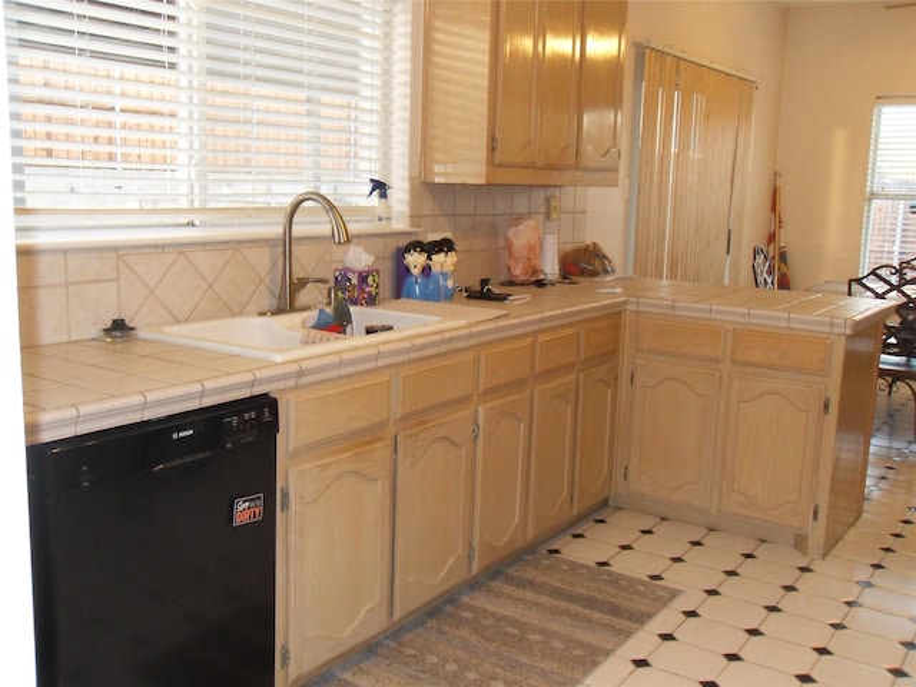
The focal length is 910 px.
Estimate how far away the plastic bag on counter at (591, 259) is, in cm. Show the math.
Endpoints: (559, 265), (612, 261)
True span ≈ 24.8 cm
Span in pixels = √((612 − 559)² + (265 − 261)²) = 53 px
Distance from the camera = focal length × true span ÷ span in pixels = 910 × 24.8 ÷ 53 = 425.8 cm
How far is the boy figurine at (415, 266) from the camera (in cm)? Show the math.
Endpoints: (416, 240), (413, 299)
True span ≈ 21.1 cm
Span in pixels = √((416 − 413)² + (299 − 240)²) = 59 px
Distance from the camera = focal length × true span ÷ span in pixels = 910 × 21.1 ÷ 59 = 325.4 cm
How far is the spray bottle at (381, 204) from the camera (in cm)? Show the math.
Endpoints: (379, 179), (379, 223)
True span ≈ 16.7 cm
Span in pixels = 223 − 179 = 44 px
Distance from the camera = focal length × true span ÷ span in pixels = 910 × 16.7 ÷ 44 = 345.4 cm
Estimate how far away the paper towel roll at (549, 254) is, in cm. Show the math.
Endpoints: (550, 233), (550, 279)
True span ≈ 20.2 cm
Span in pixels = 279 − 233 = 46 px
Distance from the camera = focal length × true span ÷ span in pixels = 910 × 20.2 ÷ 46 = 399.6 cm
